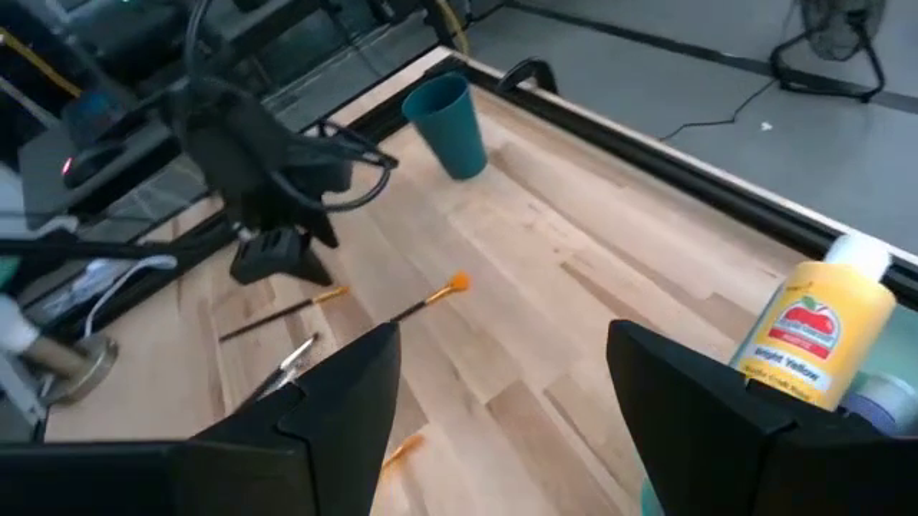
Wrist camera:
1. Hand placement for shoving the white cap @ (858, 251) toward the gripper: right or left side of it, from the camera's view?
right
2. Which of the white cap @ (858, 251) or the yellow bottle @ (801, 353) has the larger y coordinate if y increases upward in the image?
the white cap
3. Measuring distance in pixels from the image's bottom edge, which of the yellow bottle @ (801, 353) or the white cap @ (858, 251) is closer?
the yellow bottle
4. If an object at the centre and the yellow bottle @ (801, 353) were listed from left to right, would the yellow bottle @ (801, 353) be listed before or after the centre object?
after
